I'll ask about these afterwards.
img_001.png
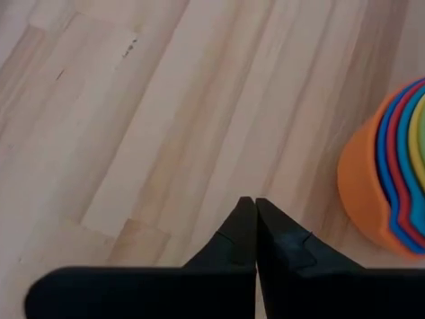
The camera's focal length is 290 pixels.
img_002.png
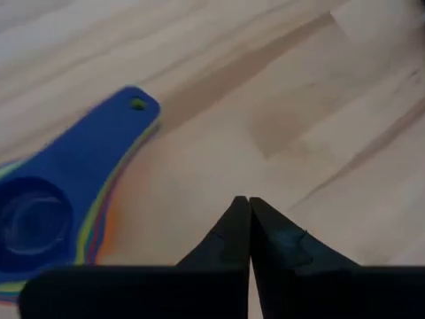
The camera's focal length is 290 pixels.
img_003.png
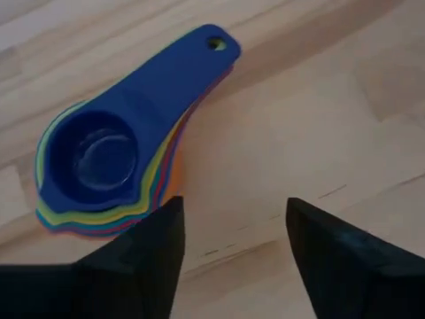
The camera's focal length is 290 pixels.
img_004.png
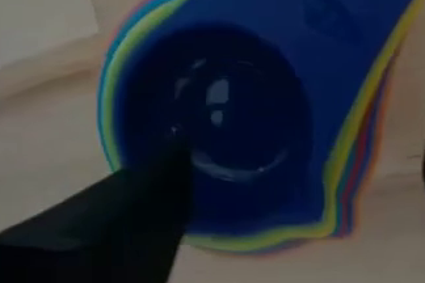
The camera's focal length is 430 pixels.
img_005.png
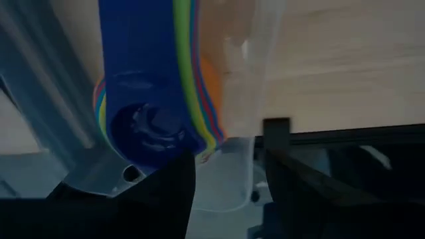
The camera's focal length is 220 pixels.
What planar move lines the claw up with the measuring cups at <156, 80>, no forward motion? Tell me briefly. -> Slide 3.9 centimetres left and 3.8 centimetres up.
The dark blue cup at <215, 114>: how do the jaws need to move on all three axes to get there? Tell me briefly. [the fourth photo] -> Looks like 2.8 centimetres left, 0.5 centimetres up and 1.8 centimetres forward.
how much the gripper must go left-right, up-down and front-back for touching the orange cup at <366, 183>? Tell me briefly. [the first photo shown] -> Approximately 4.7 centimetres right, 0.5 centimetres up and 1.9 centimetres forward.
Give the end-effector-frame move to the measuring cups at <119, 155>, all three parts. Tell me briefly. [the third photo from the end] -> Travel 6.3 centimetres left, 0.5 centimetres up and 5.5 centimetres forward.
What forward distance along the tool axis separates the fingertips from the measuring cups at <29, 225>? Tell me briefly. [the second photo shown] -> 4.1 centimetres from the fingertips.
